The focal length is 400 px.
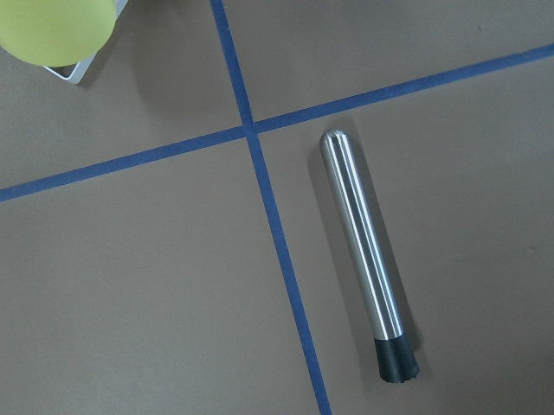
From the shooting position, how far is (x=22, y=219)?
0.336m

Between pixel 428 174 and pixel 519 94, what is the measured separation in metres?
0.100

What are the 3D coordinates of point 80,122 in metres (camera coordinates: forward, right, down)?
(0.333, -0.163, -0.072)

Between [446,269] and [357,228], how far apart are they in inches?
3.50

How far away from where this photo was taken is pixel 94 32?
0.800 ft

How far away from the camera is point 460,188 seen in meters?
0.339

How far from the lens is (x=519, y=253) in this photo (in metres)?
0.342

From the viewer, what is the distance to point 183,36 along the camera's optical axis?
1.082ft

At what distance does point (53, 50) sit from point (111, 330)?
0.224m

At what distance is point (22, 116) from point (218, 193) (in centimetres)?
17.3

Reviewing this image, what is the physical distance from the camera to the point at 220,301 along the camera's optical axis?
342mm

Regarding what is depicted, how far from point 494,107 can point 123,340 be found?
36.9 centimetres

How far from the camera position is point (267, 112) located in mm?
334

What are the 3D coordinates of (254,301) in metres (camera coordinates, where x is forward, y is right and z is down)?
(0.342, -0.019, 0.078)

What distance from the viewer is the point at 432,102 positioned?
13.18 inches

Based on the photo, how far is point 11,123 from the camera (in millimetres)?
332

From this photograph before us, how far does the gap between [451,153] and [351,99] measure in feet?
0.313

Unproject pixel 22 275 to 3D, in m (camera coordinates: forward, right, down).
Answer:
(0.339, -0.216, 0.055)
